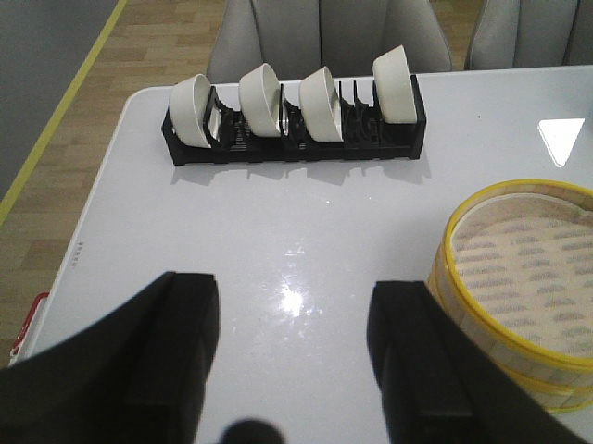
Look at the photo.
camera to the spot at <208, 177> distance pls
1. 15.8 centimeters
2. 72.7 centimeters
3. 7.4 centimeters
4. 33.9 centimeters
2. 72.7 centimeters

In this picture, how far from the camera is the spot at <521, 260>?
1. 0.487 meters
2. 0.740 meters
1. 0.487 meters

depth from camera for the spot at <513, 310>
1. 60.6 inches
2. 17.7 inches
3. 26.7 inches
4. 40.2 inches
2. 17.7 inches

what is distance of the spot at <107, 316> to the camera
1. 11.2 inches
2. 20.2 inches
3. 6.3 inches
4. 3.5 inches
4. 3.5 inches

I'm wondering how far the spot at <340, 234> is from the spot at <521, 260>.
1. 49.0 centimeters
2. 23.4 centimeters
2. 23.4 centimeters

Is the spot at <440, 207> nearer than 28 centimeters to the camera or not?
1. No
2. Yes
1. No

